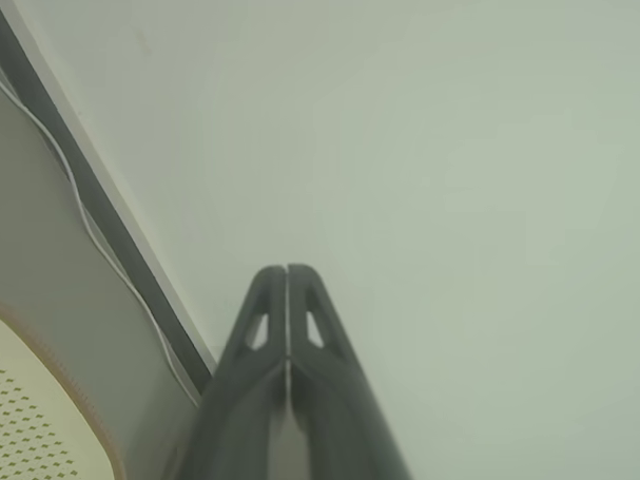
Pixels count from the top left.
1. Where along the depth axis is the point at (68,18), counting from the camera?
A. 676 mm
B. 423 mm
A
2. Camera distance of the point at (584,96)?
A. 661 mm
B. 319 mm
A
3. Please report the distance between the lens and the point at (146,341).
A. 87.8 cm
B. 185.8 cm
A
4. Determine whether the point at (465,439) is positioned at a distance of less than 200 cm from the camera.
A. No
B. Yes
B
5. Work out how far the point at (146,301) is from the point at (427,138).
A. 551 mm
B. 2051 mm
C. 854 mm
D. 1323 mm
A
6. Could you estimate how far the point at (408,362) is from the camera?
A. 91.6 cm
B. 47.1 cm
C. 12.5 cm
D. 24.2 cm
A
